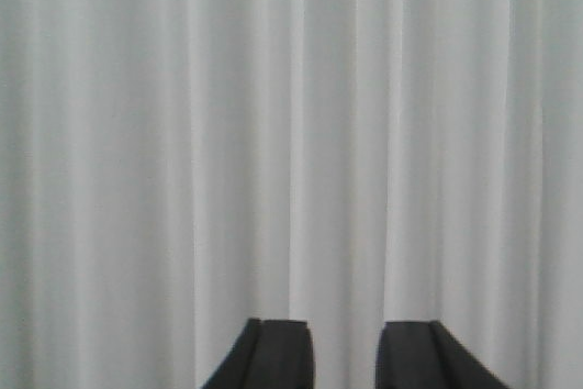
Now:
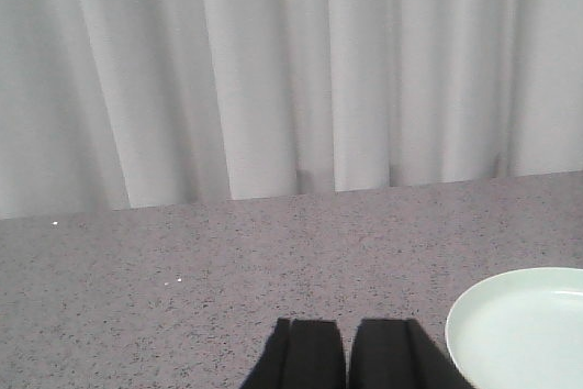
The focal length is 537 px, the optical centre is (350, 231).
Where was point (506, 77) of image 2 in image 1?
[532, 352]
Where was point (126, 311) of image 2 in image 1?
out of view
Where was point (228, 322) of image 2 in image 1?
out of view
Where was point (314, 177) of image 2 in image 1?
out of view
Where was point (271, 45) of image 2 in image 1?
[335, 317]
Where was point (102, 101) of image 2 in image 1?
[191, 349]
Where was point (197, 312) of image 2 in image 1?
out of view
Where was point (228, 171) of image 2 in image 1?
out of view
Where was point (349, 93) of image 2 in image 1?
hidden
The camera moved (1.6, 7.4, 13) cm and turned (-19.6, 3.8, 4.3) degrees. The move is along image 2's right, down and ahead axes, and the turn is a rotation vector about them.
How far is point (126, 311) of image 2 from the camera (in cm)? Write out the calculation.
In image 1: out of view, so can't triangulate
Depth ~ 46.4 cm
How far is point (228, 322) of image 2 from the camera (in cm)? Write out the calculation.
In image 1: out of view, so can't triangulate
Depth ~ 44.1 cm
